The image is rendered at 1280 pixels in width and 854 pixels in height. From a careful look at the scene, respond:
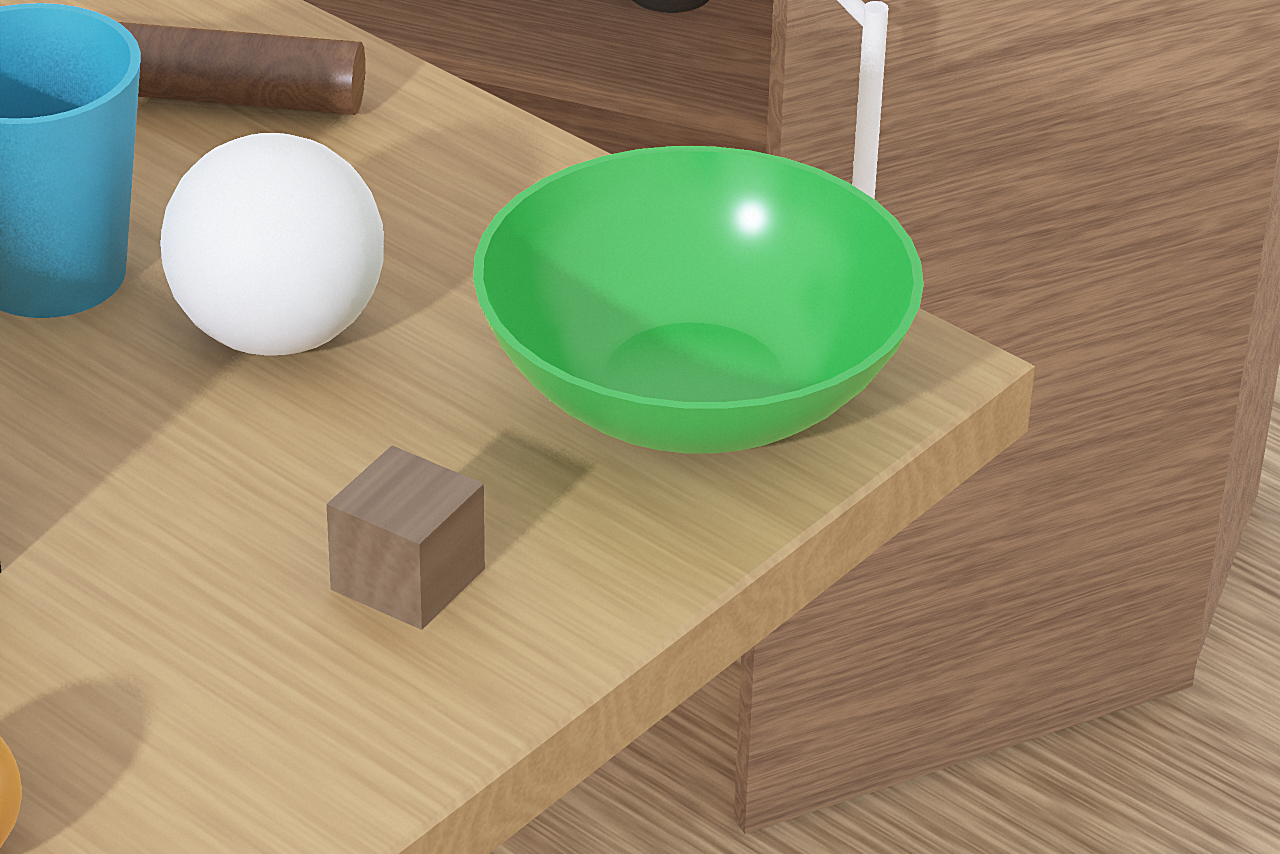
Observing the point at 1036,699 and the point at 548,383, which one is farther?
the point at 1036,699

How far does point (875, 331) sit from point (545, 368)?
112mm

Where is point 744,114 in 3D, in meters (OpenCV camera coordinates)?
(0.058, -0.172, 1.883)

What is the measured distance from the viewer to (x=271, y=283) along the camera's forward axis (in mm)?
1017

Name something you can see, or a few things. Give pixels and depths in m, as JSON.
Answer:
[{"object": "bowl", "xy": [697, 294], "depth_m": 1.078}]

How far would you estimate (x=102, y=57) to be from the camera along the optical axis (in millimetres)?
1069

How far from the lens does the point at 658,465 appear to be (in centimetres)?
102.1

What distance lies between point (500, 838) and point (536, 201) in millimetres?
221

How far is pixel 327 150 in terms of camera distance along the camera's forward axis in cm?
104.1

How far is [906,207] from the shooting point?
1665 millimetres

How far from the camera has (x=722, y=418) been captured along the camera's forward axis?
97.7 centimetres

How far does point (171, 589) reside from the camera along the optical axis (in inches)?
38.31

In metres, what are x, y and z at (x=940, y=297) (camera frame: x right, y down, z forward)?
(0.151, -0.065, 1.712)

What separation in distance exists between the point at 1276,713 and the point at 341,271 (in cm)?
107.7

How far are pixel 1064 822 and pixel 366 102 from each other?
86.6 centimetres

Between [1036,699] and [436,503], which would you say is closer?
[436,503]

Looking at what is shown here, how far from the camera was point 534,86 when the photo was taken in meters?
1.917

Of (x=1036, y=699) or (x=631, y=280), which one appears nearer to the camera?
(x=631, y=280)
